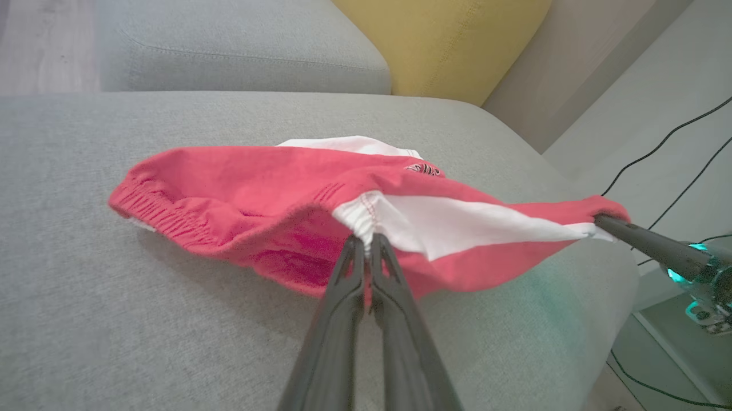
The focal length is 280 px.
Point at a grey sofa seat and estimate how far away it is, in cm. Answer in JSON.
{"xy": [176, 44], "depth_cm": 42.0}
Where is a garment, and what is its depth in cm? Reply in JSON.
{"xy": [260, 207], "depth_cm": 18.7}
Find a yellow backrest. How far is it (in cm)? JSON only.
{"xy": [448, 41], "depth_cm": 62.6}
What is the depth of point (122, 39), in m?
0.400
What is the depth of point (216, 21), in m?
0.469
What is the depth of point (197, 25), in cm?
44.6
